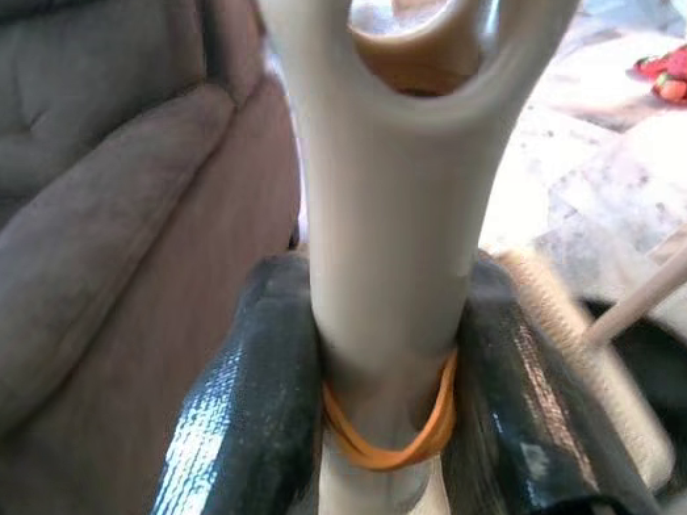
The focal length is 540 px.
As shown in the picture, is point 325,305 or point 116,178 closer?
point 325,305

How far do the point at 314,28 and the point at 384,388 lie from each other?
4.7 centimetres

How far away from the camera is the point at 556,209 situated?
4.330 ft

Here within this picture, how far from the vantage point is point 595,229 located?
1.238 meters

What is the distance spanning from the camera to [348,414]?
78 mm

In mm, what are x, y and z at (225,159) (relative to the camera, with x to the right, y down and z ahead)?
(-204, -169, 920)

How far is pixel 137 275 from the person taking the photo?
2.363 feet

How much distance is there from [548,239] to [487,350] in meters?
1.266

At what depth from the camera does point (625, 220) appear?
4.062 feet

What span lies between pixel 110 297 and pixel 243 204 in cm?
36.9

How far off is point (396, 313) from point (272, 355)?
0.051 feet

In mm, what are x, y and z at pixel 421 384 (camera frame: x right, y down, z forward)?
(11, 17, 74)

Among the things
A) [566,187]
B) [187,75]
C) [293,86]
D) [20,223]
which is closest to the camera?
[293,86]

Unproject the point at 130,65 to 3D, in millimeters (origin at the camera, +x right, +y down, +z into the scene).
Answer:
(-353, -319, 871)

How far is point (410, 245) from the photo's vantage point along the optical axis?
0.060 m

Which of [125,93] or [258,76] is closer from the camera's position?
[125,93]

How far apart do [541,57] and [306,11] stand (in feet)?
0.092

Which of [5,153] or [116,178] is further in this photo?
[5,153]

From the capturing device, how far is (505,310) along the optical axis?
0.072 meters

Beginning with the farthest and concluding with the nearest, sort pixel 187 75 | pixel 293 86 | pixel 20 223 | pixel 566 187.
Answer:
1. pixel 566 187
2. pixel 187 75
3. pixel 20 223
4. pixel 293 86

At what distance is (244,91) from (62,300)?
0.590 m

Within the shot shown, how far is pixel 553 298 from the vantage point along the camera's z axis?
0.561m

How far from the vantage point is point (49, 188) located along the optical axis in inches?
31.68
